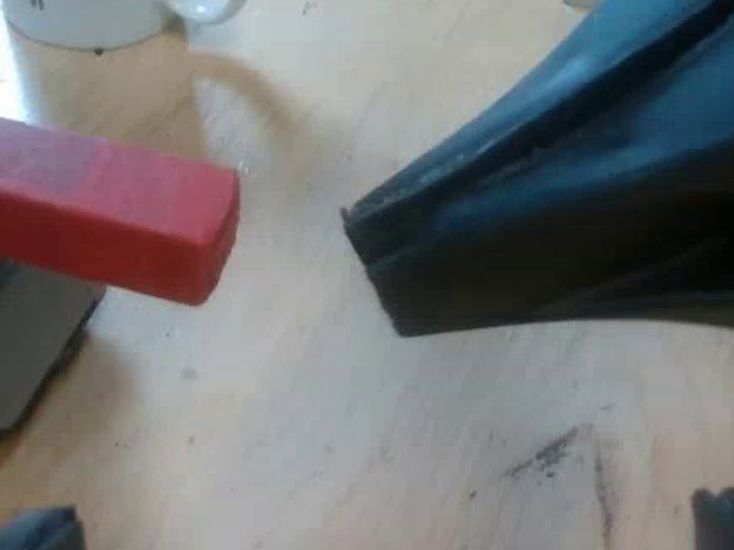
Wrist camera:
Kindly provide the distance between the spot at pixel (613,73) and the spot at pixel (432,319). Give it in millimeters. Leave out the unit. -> 49
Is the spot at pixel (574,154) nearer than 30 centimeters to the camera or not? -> yep
